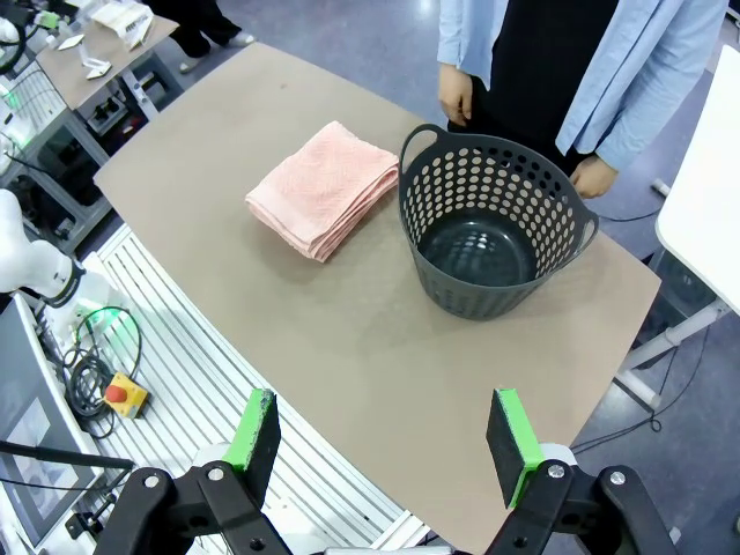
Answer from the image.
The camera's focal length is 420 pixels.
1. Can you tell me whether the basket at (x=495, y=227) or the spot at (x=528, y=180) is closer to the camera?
The spot at (x=528, y=180)
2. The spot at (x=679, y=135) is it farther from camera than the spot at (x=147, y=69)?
No
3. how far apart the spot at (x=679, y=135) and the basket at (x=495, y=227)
~204.2 centimeters
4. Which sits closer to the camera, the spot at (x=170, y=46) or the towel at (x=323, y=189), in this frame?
The towel at (x=323, y=189)
